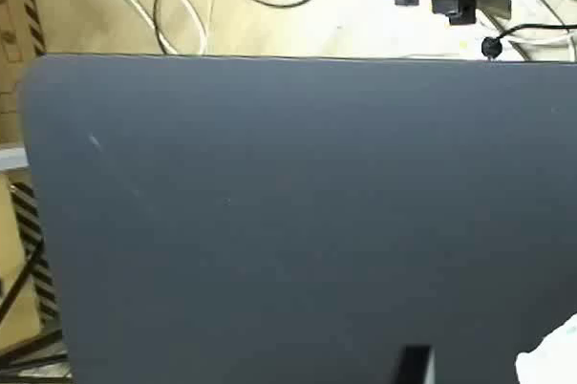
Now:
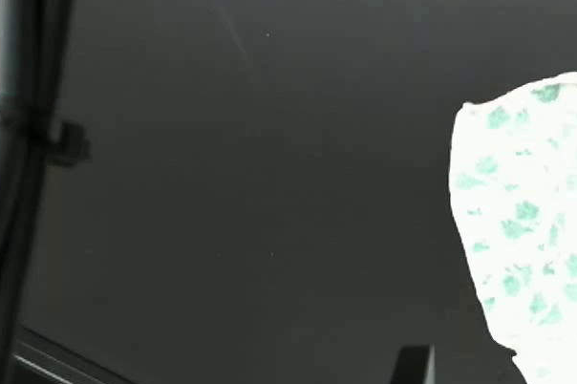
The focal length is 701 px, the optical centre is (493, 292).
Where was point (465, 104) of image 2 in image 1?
[520, 354]
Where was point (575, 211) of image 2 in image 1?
out of view
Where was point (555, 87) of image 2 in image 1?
[572, 325]
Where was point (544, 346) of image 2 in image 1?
out of view
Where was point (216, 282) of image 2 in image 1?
out of view
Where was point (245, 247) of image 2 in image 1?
out of view
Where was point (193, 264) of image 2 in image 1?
out of view
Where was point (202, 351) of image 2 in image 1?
out of view
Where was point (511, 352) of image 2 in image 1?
out of view
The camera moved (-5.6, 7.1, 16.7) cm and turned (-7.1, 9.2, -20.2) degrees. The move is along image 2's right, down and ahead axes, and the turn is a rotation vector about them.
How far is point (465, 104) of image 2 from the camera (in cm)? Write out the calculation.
In image 1: (520, 354)
Lens distortion: small
Without the rotation = (520, 354) rotated by (7.1, -9.2, 20.2) degrees = (401, 254)
Disparity in y = 254 − 104 = 150 px
Pixels from centre = 254 − 292 = -38 px
Depth = (focal length × move down − pixels from centre × move ahead) ÷ disparity = (701 × 7.1 − (-38) × 16.7) ÷ 150 = (4977.1 − (-634.6)) ÷ 150 = 5611.7 ÷ 150 = 37.4 cm
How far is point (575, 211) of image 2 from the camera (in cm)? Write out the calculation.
In image 1: out of view, so can't triangulate
Depth ≈ 37.4 cm
